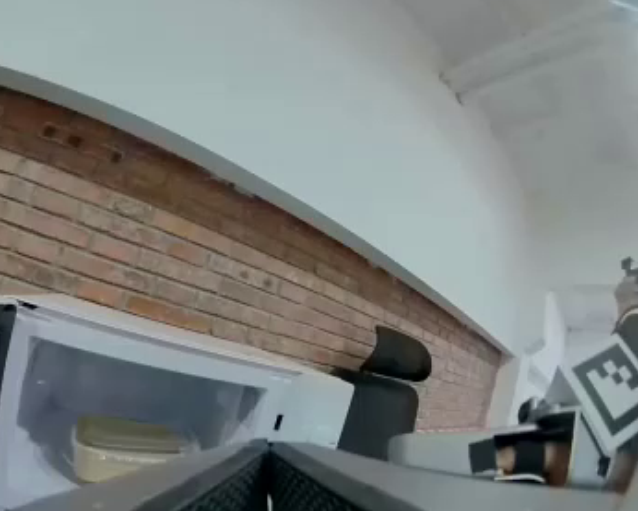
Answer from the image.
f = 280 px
the spot at (x=192, y=65) depth from viewpoint (cm) = 61.2
estimated 3D distance, the spot at (x=192, y=65) to the spot at (x=11, y=417) (cm) = 80.4
excess range of the spot at (x=504, y=189) relative to the spot at (x=447, y=122) (cm) = 59.9
dist the spot at (x=447, y=122) to the spot at (x=421, y=72) (cm) = 30.0
the spot at (x=117, y=308) to the spot at (x=504, y=189) dist (cm) = 259.9
